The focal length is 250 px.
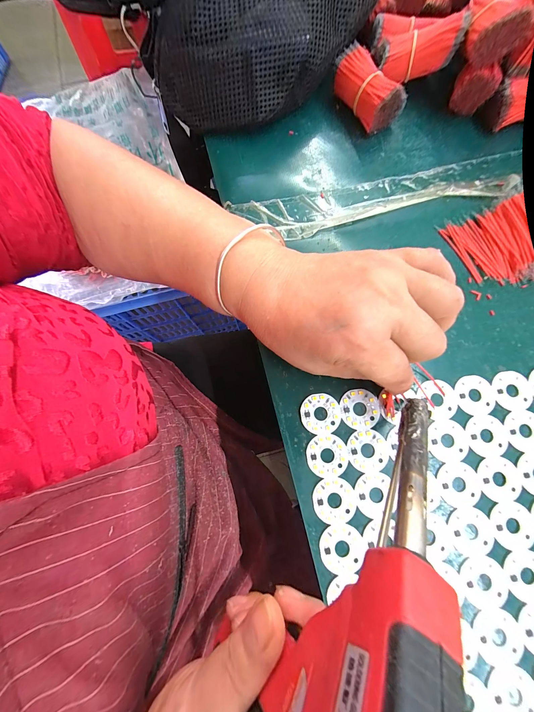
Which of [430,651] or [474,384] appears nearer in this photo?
[430,651]

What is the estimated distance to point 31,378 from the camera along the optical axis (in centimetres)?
12.8

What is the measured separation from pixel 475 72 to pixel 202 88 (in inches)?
9.98

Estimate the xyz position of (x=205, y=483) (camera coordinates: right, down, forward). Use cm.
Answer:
(-6.3, 13.1, 25.2)

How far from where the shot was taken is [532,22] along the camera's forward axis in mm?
200

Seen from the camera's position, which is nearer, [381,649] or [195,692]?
[381,649]

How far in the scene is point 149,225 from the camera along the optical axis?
0.177m

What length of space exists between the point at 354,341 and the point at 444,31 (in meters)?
0.321

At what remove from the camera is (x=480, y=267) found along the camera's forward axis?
22.1 cm

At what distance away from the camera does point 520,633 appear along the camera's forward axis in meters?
0.162

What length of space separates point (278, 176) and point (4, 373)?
0.854ft

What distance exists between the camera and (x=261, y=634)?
0.110m

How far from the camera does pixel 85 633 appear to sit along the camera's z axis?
0.119 m

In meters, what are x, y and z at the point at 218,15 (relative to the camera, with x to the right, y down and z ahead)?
(-0.040, -0.284, 0.206)

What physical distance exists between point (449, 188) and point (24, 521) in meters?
0.387

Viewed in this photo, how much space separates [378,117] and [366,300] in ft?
0.770

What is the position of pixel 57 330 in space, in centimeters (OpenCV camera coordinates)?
(-13.1, -1.6, 15.4)

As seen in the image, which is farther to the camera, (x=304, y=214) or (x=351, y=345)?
(x=304, y=214)

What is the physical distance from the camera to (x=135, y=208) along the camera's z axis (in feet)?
0.584

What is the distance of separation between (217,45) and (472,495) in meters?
0.416

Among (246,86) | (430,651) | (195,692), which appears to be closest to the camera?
(430,651)

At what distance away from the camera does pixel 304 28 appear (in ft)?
0.688

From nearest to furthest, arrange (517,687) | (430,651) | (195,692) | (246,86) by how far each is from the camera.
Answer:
(430,651), (195,692), (517,687), (246,86)
